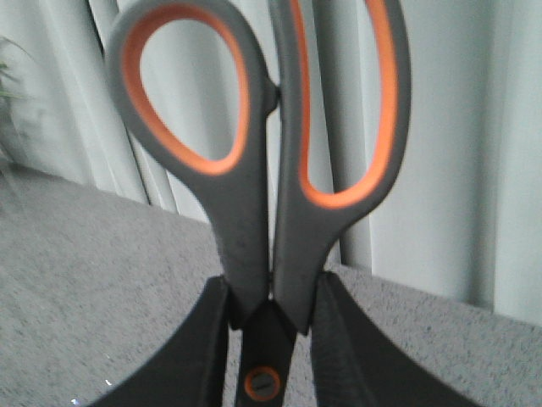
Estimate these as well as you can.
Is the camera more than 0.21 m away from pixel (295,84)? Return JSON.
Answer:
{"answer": false}
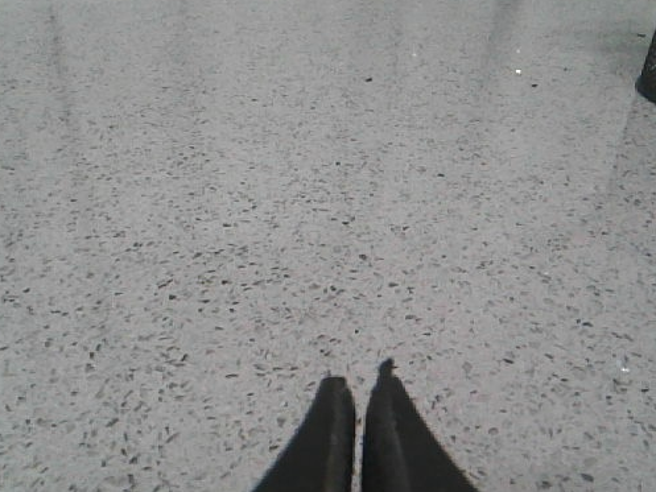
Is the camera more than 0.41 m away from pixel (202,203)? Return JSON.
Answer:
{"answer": false}
